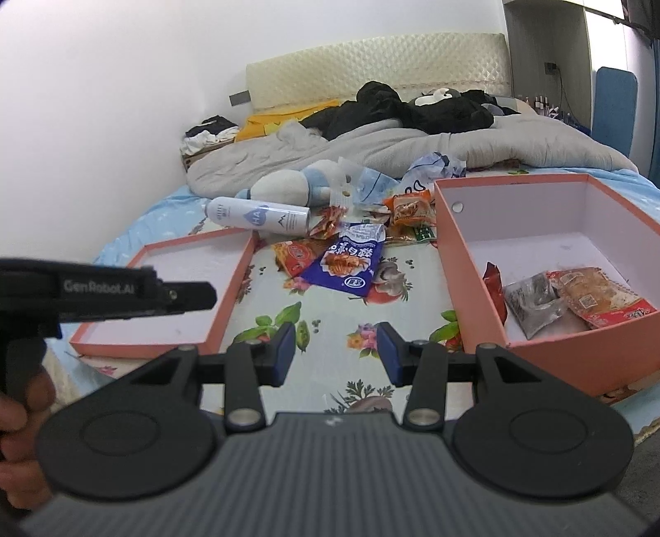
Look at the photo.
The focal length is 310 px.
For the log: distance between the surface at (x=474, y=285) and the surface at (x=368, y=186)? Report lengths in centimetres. Estimated: 47.1 cm.
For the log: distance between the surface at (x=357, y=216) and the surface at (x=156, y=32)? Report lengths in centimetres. Estimated: 216.9 cm.
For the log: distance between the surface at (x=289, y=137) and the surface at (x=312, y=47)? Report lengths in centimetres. Estimated: 117.0 cm.
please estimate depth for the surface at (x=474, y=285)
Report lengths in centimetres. Depth: 25.4 cm.
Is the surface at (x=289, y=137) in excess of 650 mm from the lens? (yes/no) yes
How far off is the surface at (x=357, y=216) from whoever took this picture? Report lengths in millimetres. The depth is 618 mm.
